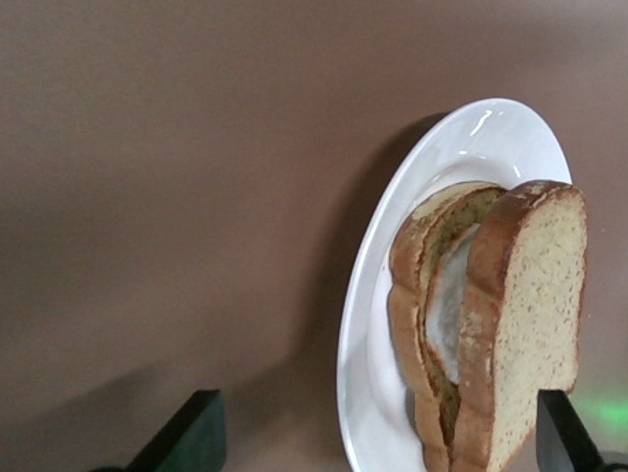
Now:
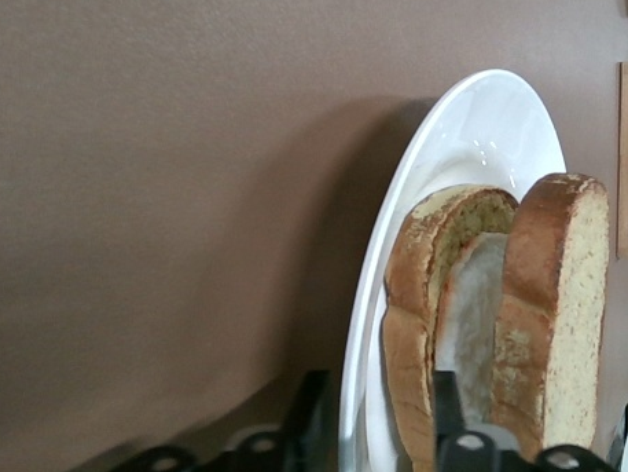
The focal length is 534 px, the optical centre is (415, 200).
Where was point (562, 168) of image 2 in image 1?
[562, 157]
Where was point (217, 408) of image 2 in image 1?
[267, 358]
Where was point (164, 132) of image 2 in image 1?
[220, 195]
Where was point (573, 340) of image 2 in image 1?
[533, 314]
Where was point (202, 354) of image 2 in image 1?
[255, 326]
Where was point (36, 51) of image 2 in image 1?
[143, 166]
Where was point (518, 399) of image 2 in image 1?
[475, 360]
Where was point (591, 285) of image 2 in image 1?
[559, 269]
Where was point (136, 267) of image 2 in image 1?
[209, 279]
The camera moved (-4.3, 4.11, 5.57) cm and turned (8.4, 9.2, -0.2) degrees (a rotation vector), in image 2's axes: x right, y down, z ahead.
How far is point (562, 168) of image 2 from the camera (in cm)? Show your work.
Match in image 1: (562, 157)
Lens distortion: small
Corrected for the turn = (562, 157) rotated by (-8.4, -9.2, 0.2) degrees = (473, 236)
Shift in x = 473 - 562 = -89 px
Pixels from centre = 473 - 415 = 58 px
Depth = (focal length * move right - pixels from centre * move ahead) / shift = (534 * (-4.3) - 58 * 5.57) / (-89) = (-2296.2 - 323.06) / (-89) = -2619.26 / (-89) = 29.4 cm
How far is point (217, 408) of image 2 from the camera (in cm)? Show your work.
Match in image 1: (267, 358)
Lens distortion: small
Corrected for the turn = (267, 358) rotated by (-8.4, -9.2, 0.2) degrees = (156, 460)
Shift in x = 156 - 217 = -61 px
Pixels from centre = 156 - 415 = -259 px
Depth = (focal length * move right - pixels from centre * move ahead) / shift = (534 * (-4.3) - (-259) * 5.57) / (-61) = (-2296.2 - (-1442.63)) / (-61) = -853.57 / (-61) = 14.0 cm
